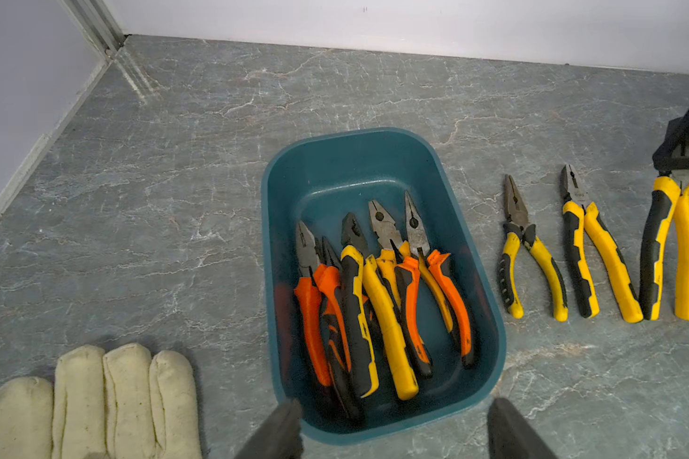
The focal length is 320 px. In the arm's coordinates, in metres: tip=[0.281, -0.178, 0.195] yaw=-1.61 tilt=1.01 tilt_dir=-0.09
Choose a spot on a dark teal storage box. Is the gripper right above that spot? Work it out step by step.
Dark teal storage box: at (325, 174)
Spot straight below the gripper: (373, 428)
Gap right in the picture ≈ -0.053 m
Gap up in the picture ≈ 0.224 m
Picture right, in the arm's axes = (cos(yaw), sin(yaw)) = (cos(-1.61), sin(-1.61)) = (-0.039, -0.999)
Picture up, in the arm's axes = (-sin(yaw), cos(yaw)) = (0.999, -0.039)
Move = gap right · picture right + gap up · picture up = -0.053 · (-0.039, -0.999) + 0.224 · (0.999, -0.039) = (0.226, 0.044) m
Target = tip + move = (0.281, -0.178) + (0.226, 0.044) = (0.507, -0.134) m
Distance to move = √(0.226² + 0.044²) = 0.230 m
Lined up (within 0.02 m)? 0.230 ≥ 0.02, so no
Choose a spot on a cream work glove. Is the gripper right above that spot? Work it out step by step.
Cream work glove: at (94, 446)
Spot straight below the gripper: (373, 428)
Gap right in the picture ≈ -0.200 m
Gap up in the picture ≈ -0.008 m
Picture right, in the arm's axes = (cos(yaw), sin(yaw)) = (cos(-1.61), sin(-1.61)) = (-0.039, -0.999)
Picture up, in the arm's axes = (-sin(yaw), cos(yaw)) = (0.999, -0.039)
Move = gap right · picture right + gap up · picture up = -0.200 · (-0.039, -0.999) + (-0.008) · (0.999, -0.039) = (0.000, 0.200) m
Target = tip + move = (0.281, -0.178) + (0.000, 0.200) = (0.281, 0.022) m
Distance to move = √(0.000² + 0.200²) = 0.200 m
Lined up (within 0.02 m)? 0.200 ≥ 0.02, so no
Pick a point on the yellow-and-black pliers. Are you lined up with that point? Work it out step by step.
Yellow-and-black pliers: at (672, 207)
Spot straight below the gripper: (373, 428)
Gap right in the picture ≈ 0.266 m
Gap up in the picture ≈ 0.161 m
Picture right, in the arm's axes = (cos(yaw), sin(yaw)) = (cos(-1.61), sin(-1.61)) = (-0.039, -0.999)
Picture up, in the arm's axes = (-sin(yaw), cos(yaw)) = (0.999, -0.039)
Move = gap right · picture right + gap up · picture up = 0.266 · (-0.039, -0.999) + 0.161 · (0.999, -0.039) = (0.150, -0.272) m
Target = tip + move = (0.281, -0.178) + (0.150, -0.272) = (0.431, -0.450) m
Distance to move = √(0.150² + (-0.272)²) = 0.311 m
Lined up (within 0.02 m)? 0.311 ≥ 0.02, so no
